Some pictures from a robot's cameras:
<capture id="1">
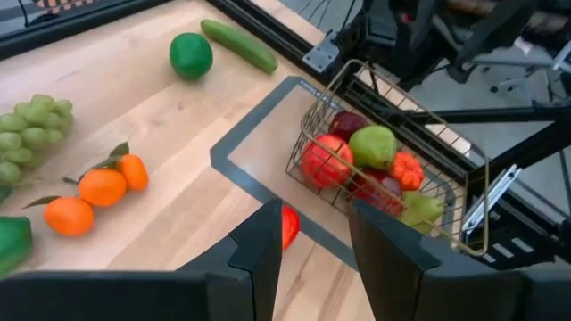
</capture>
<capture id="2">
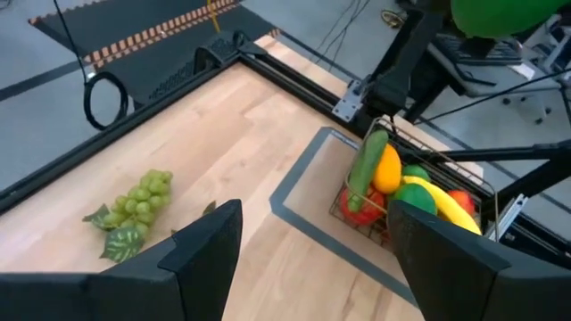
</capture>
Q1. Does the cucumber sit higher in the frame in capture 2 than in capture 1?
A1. no

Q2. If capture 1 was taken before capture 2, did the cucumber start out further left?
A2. yes

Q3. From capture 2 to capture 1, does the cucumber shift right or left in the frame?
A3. left

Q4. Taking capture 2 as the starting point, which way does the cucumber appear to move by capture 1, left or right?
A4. left

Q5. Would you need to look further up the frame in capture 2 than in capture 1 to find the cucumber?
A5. no

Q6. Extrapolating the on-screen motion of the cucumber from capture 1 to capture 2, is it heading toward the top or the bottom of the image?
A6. the bottom

